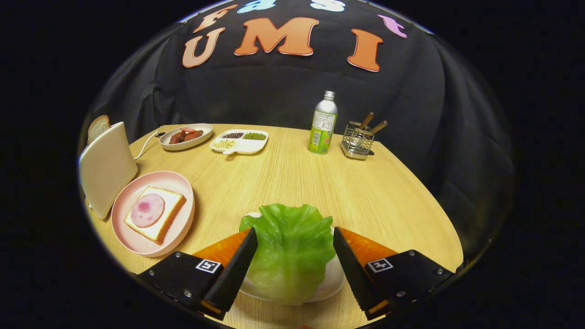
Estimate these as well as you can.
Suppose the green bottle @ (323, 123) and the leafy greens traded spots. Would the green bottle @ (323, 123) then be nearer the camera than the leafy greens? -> yes
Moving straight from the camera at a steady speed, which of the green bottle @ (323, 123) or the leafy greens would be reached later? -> the green bottle
